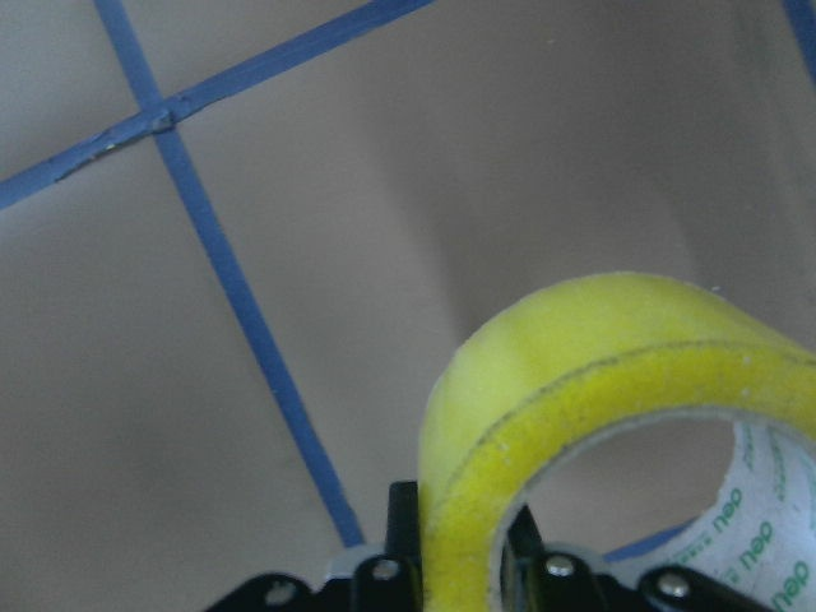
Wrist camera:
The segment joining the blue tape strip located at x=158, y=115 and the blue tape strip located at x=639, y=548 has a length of 250 mm.
